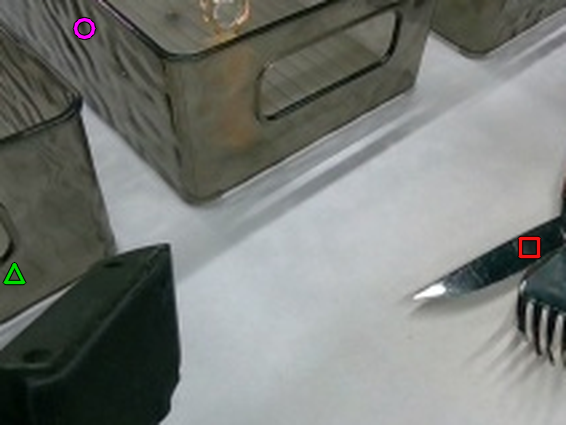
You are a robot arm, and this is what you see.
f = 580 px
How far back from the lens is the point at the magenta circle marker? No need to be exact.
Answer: In camera coordinates, the point at the magenta circle marker has a depth of 251 mm.
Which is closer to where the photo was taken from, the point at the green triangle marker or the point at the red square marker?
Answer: Measured from the camera, the closer of the point at the green triangle marker and the point at the red square marker is the point at the green triangle marker.
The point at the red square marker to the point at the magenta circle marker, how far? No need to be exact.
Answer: The distance separating the point at the red square marker and the point at the magenta circle marker is roughly 208 mm.
